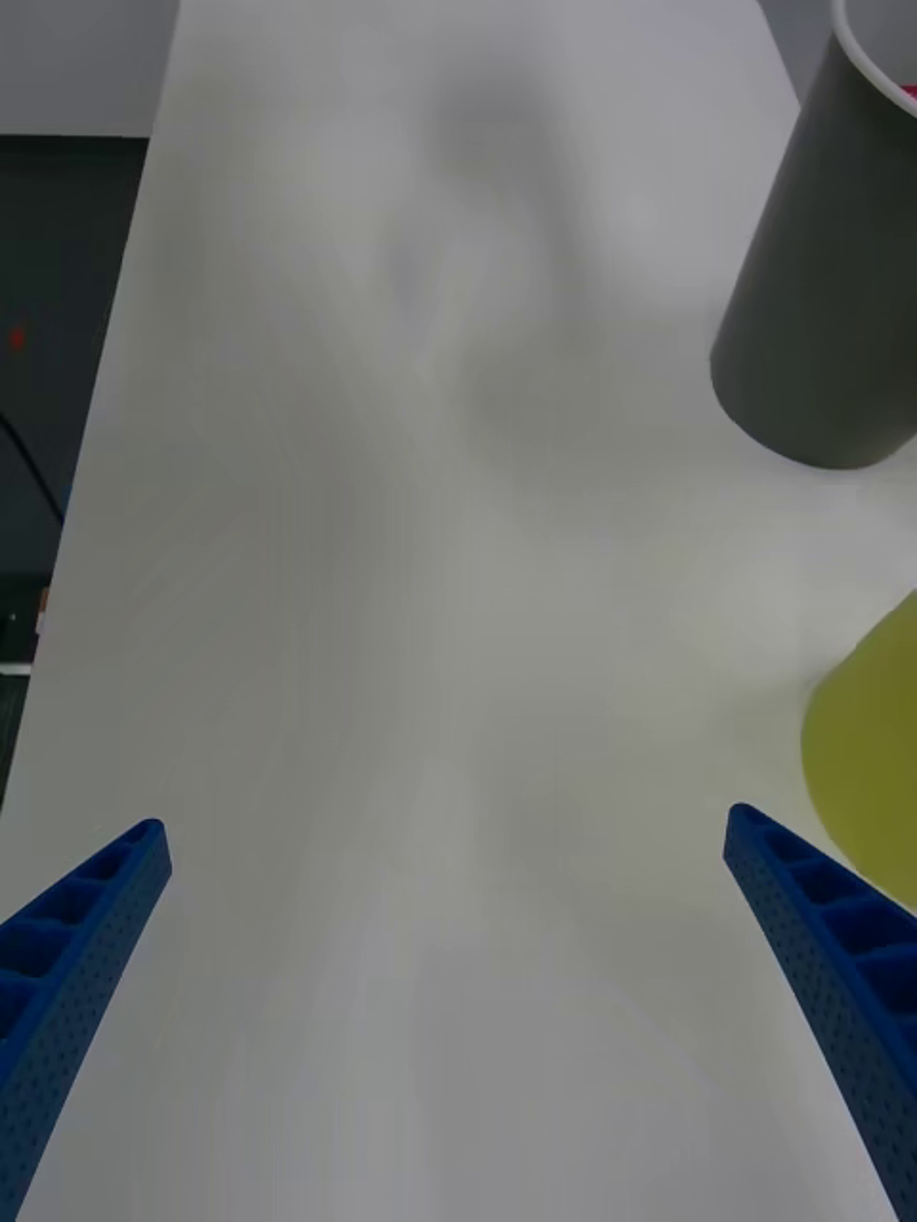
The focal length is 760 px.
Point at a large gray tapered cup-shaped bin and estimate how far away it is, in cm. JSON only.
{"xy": [820, 337], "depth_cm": 43.9}
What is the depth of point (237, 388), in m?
0.516
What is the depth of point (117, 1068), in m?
0.336
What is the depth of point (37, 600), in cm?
102.3
